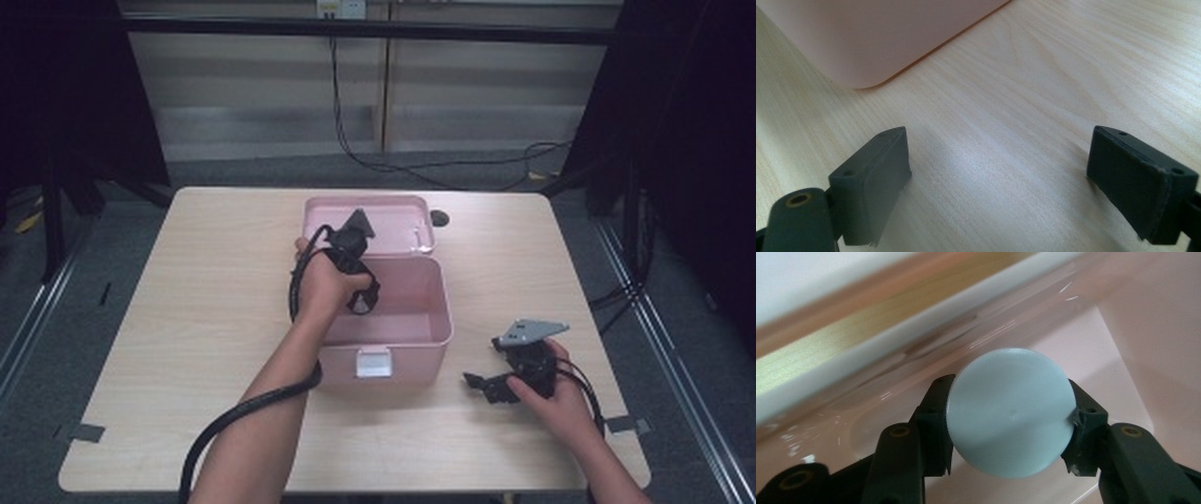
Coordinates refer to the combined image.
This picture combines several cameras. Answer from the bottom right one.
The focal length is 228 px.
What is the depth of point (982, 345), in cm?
15.7
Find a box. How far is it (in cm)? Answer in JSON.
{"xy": [1118, 325], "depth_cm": 17.1}
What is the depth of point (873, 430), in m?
0.145
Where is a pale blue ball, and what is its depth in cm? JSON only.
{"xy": [1011, 412], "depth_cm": 7.7}
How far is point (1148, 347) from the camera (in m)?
0.159
